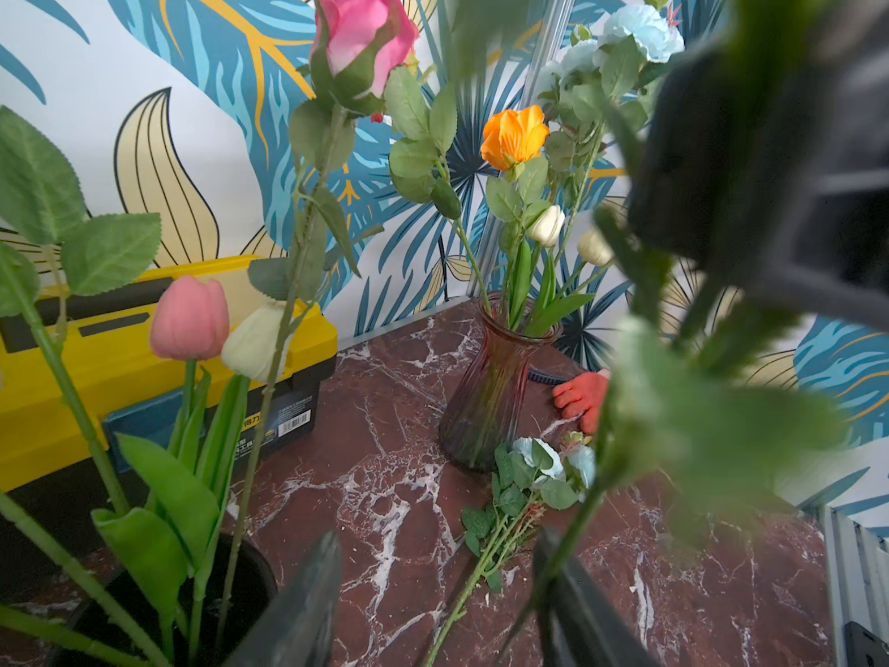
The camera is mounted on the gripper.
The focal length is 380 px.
If this photo were cut into a left photo and a right photo, which one, right or left, would the yellow box @ column 3, row 409 mostly be missing from?
right
Want the pink tulip @ column 188, row 316 farther from the image centre? Push it from which side, right or left?
right
If this photo were flipped left to right, which half would the pink tulip @ column 188, row 316 appear in, left or right?
right
